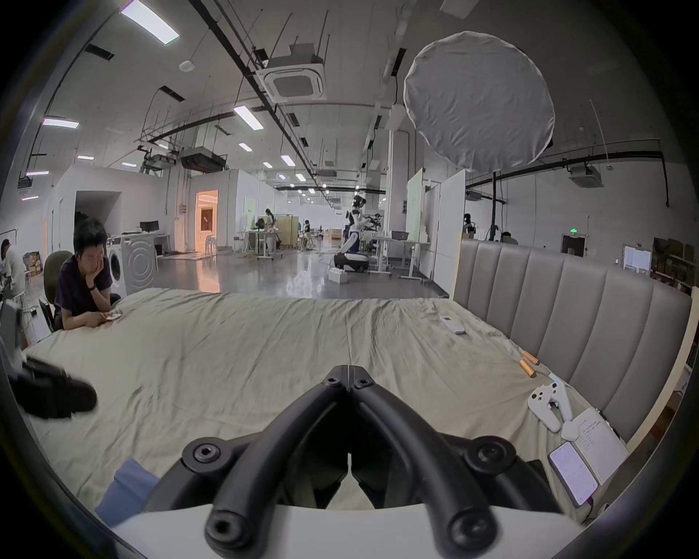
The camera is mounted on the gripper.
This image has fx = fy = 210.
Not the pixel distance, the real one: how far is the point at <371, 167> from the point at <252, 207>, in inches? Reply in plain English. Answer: From the point at <371, 167> to the point at <252, 207> it is 177.1 inches.
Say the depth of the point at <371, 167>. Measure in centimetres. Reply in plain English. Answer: The depth of the point at <371, 167> is 659.6 centimetres.
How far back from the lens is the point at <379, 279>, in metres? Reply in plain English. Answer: The point at <379, 279> lies at roughly 3.685 metres from the camera.
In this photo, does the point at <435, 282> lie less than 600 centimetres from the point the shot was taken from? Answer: yes
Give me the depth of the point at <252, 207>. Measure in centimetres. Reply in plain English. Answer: The depth of the point at <252, 207> is 661.8 centimetres.
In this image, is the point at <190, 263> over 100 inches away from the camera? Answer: yes
